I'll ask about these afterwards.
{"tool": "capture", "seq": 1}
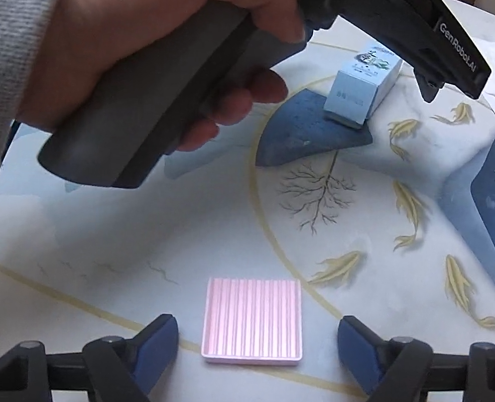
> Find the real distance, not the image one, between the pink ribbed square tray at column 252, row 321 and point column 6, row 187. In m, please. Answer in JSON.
{"value_m": 0.192}
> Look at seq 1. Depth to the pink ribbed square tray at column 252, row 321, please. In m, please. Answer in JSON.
{"value_m": 0.156}
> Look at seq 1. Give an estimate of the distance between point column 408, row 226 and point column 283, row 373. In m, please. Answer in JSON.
{"value_m": 0.107}
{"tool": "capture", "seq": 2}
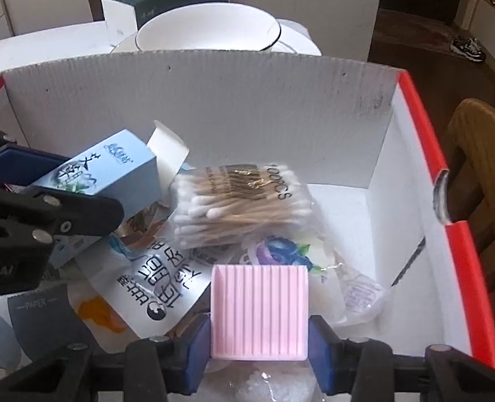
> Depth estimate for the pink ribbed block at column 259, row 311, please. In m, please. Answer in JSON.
{"value_m": 0.147}
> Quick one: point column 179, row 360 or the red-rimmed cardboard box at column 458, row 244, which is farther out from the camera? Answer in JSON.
{"value": "red-rimmed cardboard box at column 458, row 244"}
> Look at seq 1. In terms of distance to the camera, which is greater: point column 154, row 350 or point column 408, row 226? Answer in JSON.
{"value": "point column 408, row 226"}
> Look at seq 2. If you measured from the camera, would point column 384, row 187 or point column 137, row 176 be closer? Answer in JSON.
{"value": "point column 137, row 176"}
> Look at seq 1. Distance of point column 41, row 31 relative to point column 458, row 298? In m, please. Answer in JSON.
{"value_m": 0.208}
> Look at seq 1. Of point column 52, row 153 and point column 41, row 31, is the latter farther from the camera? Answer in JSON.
{"value": false}
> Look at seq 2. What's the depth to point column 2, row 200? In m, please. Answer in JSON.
{"value_m": 0.097}
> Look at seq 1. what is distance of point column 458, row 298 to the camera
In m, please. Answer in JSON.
{"value_m": 0.166}
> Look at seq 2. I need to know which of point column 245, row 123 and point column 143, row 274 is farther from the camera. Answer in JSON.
{"value": "point column 245, row 123"}
